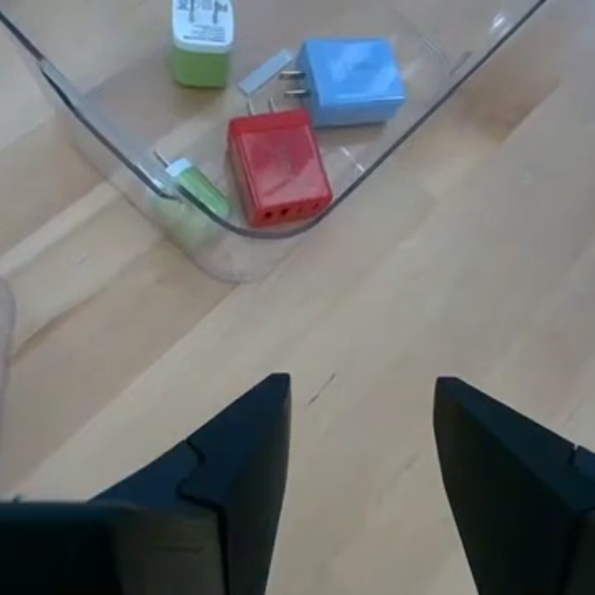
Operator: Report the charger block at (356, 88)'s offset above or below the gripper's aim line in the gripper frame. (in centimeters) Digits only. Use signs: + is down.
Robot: -6.7
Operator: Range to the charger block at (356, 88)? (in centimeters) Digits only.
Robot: 32.0
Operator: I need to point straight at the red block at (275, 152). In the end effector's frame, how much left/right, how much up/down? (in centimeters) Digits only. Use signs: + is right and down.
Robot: [-3.1, -3.3]
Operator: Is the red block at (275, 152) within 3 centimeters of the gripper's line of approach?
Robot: No
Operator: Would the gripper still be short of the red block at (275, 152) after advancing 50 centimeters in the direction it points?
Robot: No
